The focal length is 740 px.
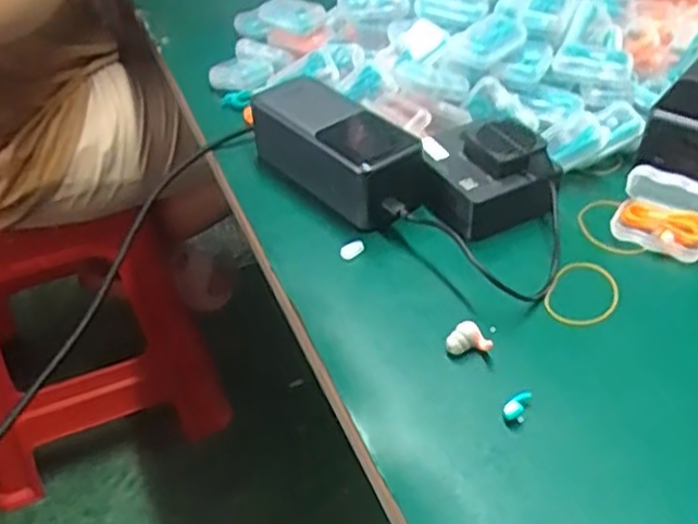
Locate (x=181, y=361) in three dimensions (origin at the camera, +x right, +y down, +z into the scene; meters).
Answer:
(-0.259, 0.154, 1.145)

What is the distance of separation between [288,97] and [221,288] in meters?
0.708

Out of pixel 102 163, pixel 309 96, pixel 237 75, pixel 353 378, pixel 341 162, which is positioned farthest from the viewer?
pixel 102 163

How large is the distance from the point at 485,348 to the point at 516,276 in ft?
0.208

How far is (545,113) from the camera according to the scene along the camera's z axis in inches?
20.40

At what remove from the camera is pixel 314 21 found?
0.596 metres

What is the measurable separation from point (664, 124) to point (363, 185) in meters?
0.208

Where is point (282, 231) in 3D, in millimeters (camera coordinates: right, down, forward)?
(-43, -20, 475)

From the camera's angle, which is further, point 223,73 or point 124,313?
point 124,313

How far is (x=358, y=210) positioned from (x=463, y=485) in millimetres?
191

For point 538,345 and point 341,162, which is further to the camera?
point 341,162

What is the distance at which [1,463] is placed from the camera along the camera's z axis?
1.126 metres

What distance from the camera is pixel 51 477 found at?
116.1 cm

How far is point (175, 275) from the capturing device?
117.6cm

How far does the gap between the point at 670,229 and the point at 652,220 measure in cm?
1.3

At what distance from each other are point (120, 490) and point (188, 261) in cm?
37.0

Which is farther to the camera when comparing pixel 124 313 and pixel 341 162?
pixel 124 313

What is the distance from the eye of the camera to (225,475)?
3.775 feet

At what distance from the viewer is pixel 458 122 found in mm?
497

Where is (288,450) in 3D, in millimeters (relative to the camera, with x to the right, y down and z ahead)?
(-95, 296, 1164)

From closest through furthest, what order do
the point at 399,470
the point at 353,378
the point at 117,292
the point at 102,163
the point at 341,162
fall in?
the point at 399,470, the point at 353,378, the point at 341,162, the point at 102,163, the point at 117,292

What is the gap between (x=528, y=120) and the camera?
51.4 centimetres

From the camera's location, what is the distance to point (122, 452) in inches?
46.21
